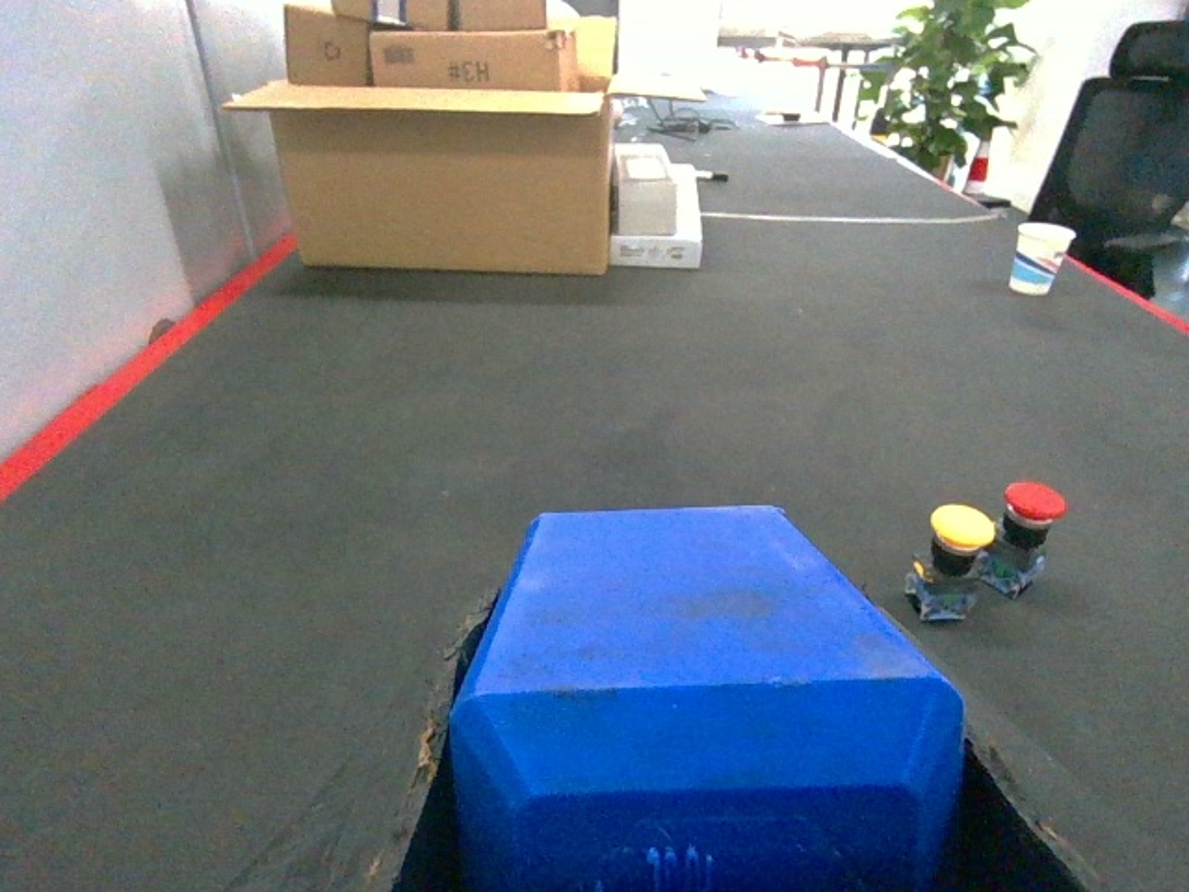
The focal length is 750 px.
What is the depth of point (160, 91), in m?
0.924
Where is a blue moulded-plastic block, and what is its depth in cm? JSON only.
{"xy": [688, 714], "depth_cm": 6.5}
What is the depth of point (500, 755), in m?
0.067
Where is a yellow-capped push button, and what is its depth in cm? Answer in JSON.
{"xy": [963, 530], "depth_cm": 49.1}
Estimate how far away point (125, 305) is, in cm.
86.5
